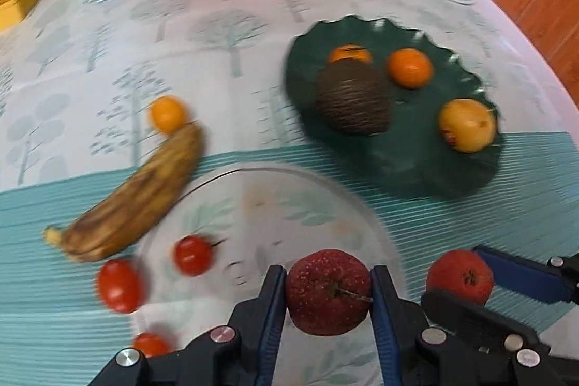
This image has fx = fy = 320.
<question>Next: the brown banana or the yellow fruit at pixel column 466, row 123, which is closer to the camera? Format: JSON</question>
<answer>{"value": "brown banana"}</answer>
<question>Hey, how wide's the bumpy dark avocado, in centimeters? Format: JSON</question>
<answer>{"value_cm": 5.9}</answer>
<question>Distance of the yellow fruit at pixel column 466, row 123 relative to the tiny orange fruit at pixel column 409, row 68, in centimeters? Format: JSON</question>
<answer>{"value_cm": 8.4}</answer>
